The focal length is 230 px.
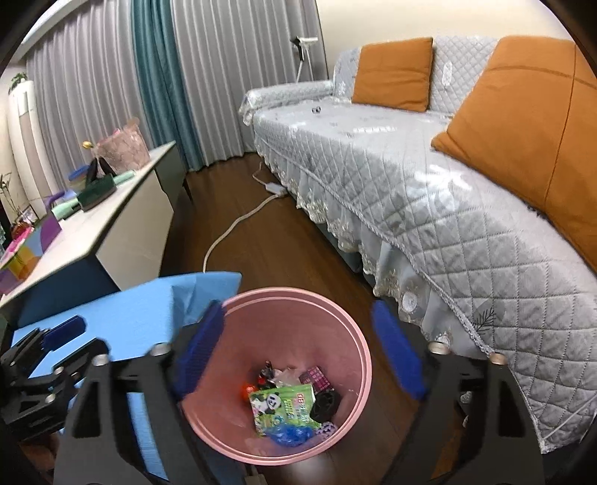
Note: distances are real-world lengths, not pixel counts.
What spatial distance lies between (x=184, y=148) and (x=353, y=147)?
187.8 cm

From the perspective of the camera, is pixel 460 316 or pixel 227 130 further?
pixel 227 130

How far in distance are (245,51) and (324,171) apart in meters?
1.844

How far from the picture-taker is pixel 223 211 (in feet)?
3.827

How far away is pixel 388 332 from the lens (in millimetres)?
99

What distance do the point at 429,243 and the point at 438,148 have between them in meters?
0.191

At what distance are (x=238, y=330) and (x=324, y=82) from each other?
5.862ft

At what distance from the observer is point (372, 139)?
1.385 ft

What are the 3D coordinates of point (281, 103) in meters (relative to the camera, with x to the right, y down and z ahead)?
(-0.115, -0.990, 1.384)

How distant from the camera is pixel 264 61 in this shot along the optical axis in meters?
1.570

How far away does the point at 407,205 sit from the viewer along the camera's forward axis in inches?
12.17

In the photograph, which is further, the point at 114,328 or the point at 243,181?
the point at 243,181

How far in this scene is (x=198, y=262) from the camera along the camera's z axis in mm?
860

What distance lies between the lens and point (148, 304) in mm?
299

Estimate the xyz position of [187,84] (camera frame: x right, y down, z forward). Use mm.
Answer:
(-951, -1377, 1437)

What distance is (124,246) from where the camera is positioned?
405 mm

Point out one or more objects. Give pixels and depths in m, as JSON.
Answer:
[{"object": "white worktop", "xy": [103, 215], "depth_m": 0.380}, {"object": "pink bin", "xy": [347, 335], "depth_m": 0.283}, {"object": "long sofa", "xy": [410, 180], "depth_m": 0.296}]

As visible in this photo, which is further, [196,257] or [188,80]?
[188,80]
